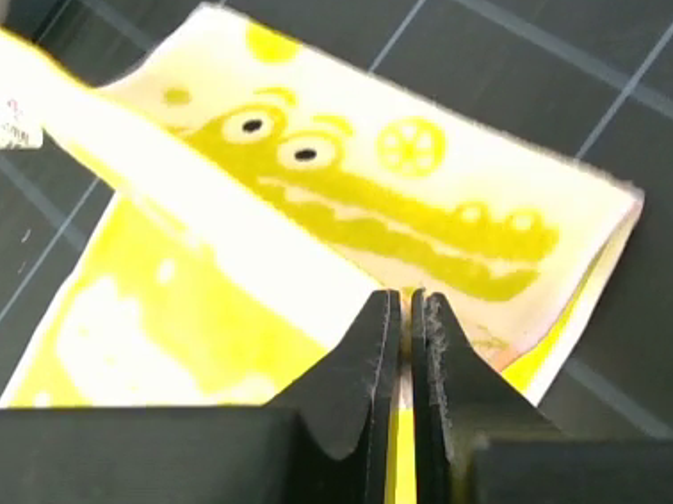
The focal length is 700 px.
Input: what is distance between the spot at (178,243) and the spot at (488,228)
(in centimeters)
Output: About 16.3 cm
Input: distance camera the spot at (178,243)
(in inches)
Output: About 14.2 in
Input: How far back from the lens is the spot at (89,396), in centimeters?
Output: About 36.4 cm
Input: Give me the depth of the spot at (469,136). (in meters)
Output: About 0.302 m
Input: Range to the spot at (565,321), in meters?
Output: About 0.266 m
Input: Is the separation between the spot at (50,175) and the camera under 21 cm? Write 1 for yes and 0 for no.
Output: 0
